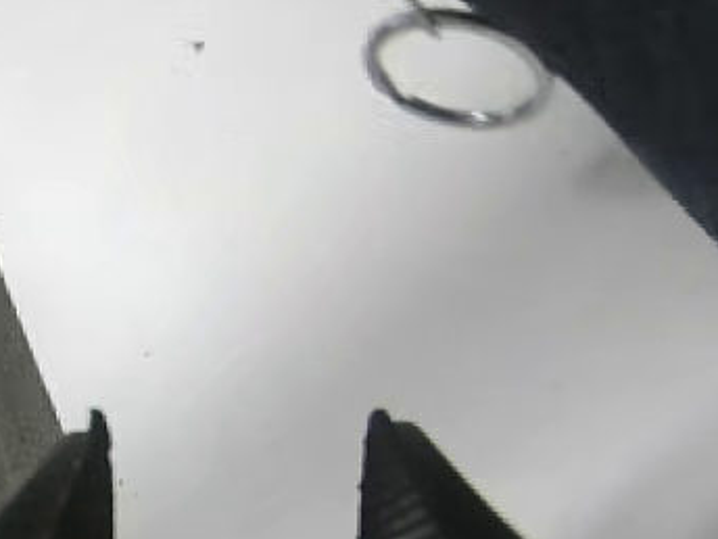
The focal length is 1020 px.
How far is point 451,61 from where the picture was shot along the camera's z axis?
0.846 feet

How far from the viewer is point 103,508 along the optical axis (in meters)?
0.11

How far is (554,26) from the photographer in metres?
0.14

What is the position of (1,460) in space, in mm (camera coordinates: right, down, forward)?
(-536, 288, 1493)

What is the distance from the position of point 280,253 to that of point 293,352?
2.9 centimetres

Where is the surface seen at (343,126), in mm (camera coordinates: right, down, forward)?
(-4, -37, 268)

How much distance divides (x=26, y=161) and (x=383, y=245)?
6.24 inches

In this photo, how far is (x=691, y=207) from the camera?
0.17 m

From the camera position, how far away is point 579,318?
0.692 feet

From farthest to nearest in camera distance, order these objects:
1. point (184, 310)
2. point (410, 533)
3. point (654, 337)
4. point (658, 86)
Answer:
point (184, 310) → point (654, 337) → point (658, 86) → point (410, 533)

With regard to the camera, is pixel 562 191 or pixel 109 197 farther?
pixel 109 197

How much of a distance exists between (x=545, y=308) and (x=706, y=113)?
0.08 m

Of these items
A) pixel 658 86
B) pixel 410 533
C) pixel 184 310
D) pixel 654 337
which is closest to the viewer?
pixel 410 533

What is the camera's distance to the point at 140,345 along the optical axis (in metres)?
0.27

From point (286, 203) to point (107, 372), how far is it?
0.225 feet

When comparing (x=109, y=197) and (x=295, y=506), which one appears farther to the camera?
(x=109, y=197)

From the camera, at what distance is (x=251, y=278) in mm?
263

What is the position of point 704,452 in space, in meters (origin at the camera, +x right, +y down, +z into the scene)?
(0.060, 0.032, 0.188)

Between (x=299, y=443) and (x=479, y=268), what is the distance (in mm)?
56

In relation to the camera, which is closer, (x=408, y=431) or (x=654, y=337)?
(x=408, y=431)

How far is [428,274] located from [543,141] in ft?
0.13

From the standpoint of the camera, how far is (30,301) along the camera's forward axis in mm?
309

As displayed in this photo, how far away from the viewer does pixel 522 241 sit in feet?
0.74
